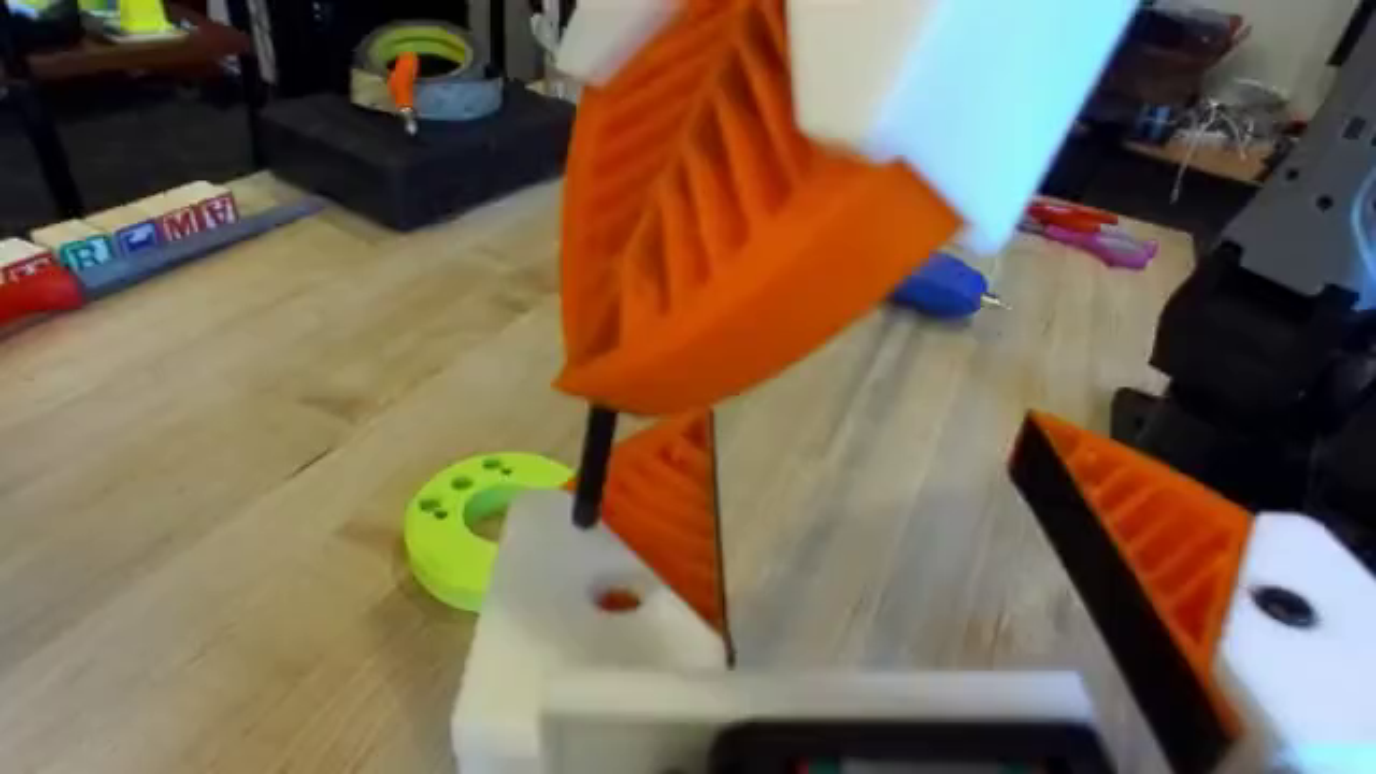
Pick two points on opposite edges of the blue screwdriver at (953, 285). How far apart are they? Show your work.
True size ≈ 4.3 cm
Edges: (944, 316), (962, 261)
Apparent size = √((962 - 944)² + (316 - 261)²) = 58 px
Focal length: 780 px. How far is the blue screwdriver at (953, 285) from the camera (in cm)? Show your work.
Depth = focal length × true size / apparent size = 780 × 4.3 / 58 = 57.8 cm
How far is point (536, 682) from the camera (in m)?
0.097
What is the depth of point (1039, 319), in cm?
62.7
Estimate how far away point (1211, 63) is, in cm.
171.1
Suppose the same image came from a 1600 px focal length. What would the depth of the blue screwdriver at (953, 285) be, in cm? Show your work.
Depth = focal length × true size / apparent size = 1600 × 4.3 / 58 = 118.6 cm
